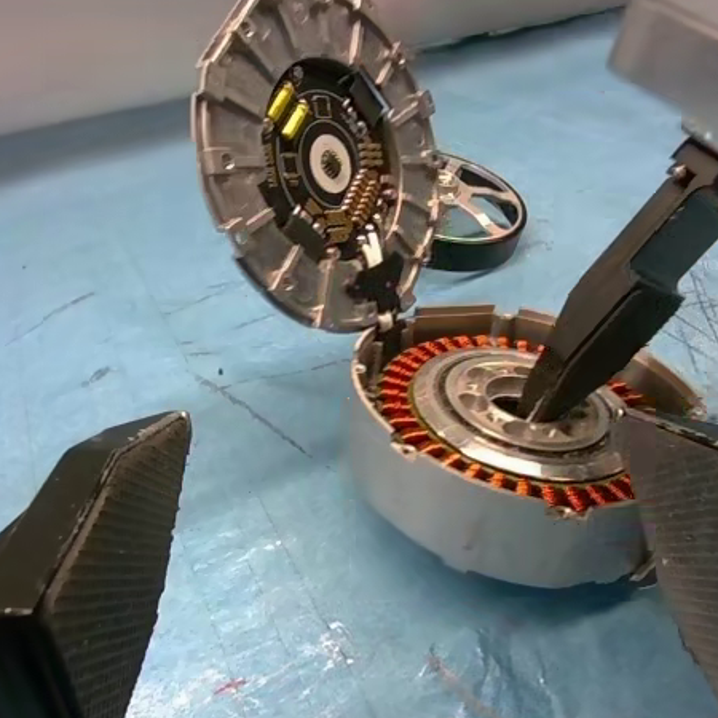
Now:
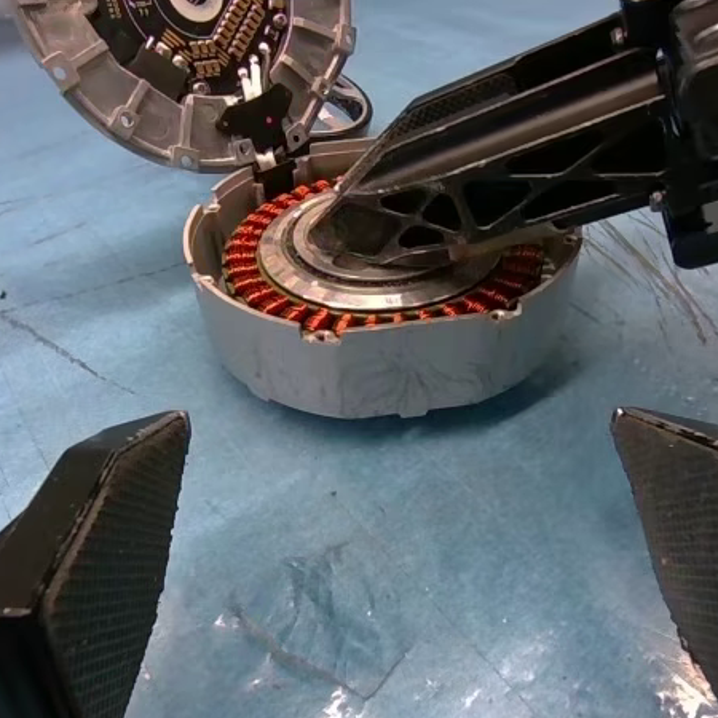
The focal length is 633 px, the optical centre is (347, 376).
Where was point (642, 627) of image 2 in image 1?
out of view
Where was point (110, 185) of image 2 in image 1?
hidden
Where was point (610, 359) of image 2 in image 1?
out of view
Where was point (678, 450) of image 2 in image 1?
on the gripper
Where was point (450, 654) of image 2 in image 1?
out of view
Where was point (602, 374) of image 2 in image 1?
out of view
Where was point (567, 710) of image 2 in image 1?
out of view
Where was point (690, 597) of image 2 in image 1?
on the gripper
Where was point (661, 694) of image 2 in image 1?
out of view
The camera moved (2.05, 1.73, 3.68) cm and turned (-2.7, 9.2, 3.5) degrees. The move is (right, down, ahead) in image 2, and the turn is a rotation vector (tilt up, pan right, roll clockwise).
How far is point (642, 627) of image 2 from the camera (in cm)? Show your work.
Same point in image 1: out of view, so can't triangulate
Depth by eye ≈ 10.7 cm
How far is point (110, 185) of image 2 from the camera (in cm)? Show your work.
Same point in image 1: hidden, so can't triangulate
Depth by eye ≈ 25.0 cm
